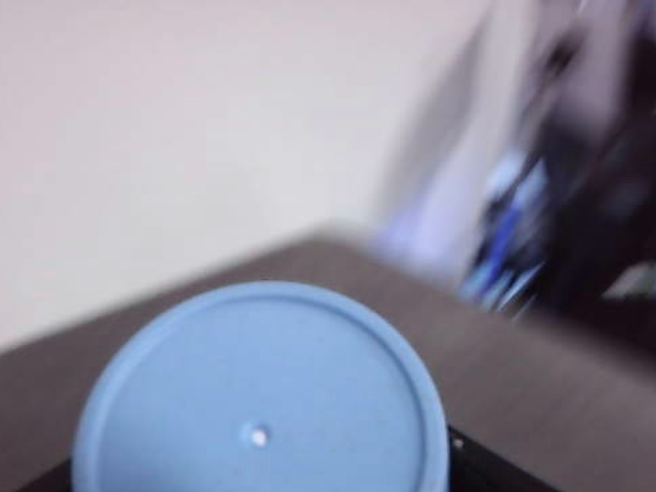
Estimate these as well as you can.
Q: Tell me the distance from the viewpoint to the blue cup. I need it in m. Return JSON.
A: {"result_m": 0.090}
